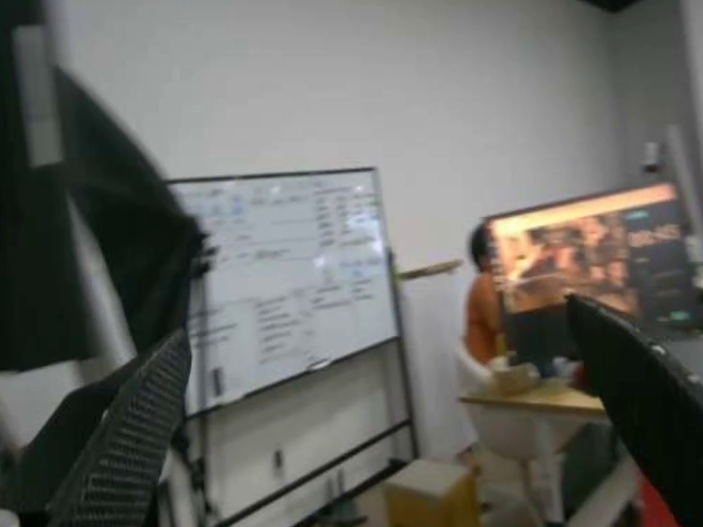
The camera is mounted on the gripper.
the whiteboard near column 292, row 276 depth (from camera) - 2.49 m
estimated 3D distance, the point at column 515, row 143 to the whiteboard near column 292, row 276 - 2.54 m
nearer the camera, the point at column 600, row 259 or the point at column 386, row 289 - the point at column 600, row 259
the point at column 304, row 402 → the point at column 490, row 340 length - 1.16 m
